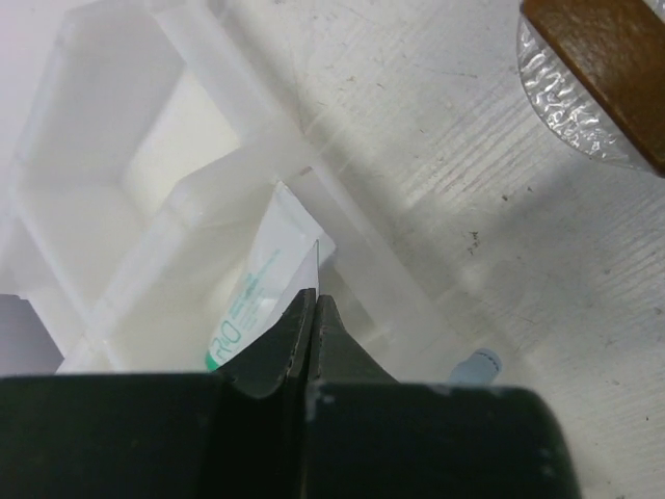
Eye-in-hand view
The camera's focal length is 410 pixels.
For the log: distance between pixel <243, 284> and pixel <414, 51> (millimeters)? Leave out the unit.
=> 151
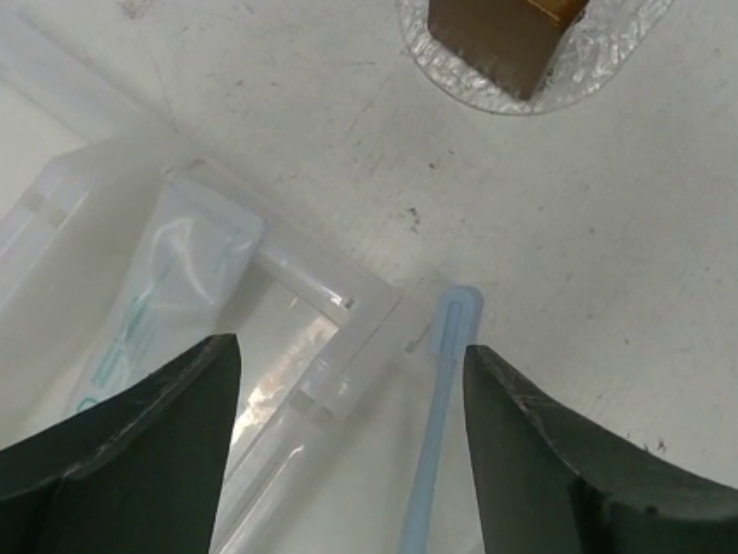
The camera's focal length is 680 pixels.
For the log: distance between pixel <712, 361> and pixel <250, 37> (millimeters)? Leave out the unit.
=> 266
